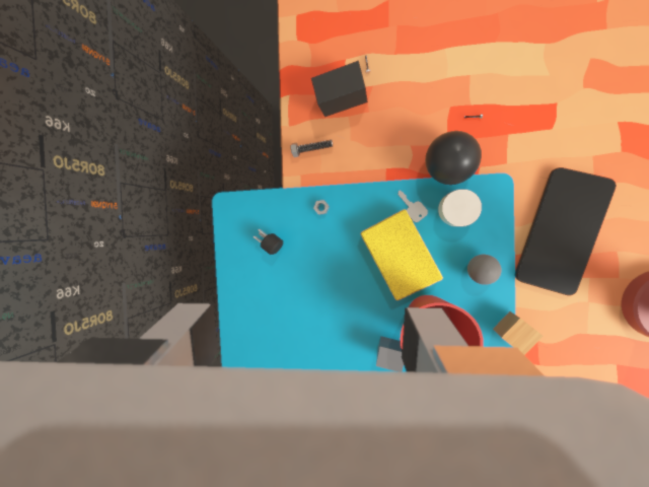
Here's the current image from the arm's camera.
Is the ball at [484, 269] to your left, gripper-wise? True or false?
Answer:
false
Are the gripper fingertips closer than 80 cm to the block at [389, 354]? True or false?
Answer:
true
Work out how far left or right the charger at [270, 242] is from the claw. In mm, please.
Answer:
Maybe 85 mm left.
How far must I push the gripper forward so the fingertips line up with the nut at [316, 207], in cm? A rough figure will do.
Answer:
About 35 cm.
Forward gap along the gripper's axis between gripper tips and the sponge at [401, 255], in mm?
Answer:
Roughly 304 mm ahead of the tips.
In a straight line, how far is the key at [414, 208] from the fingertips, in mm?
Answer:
About 359 mm straight-line.
